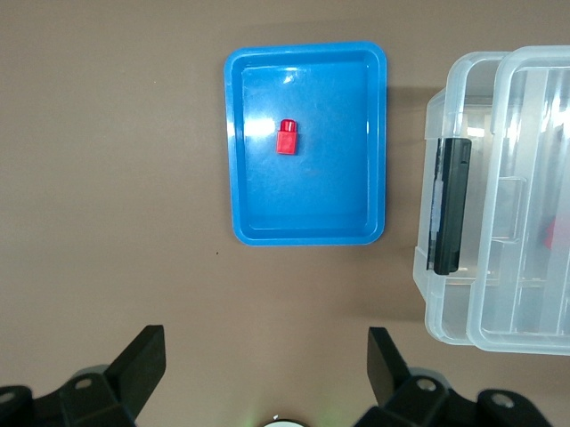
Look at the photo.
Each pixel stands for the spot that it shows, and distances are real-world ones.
Input: How far is the spot at column 384, row 93 located from the spot at column 400, row 411?
Output: 21.7 in
Input: Depth estimate for the spot at column 166, row 239, please.
Output: 25.6 in
Input: How far do you reckon the spot at column 289, row 386 is from the spot at column 252, row 398?
Output: 3.2 in
Input: Estimate how far from the lens the spot at column 113, row 205 is.
Output: 25.3 in
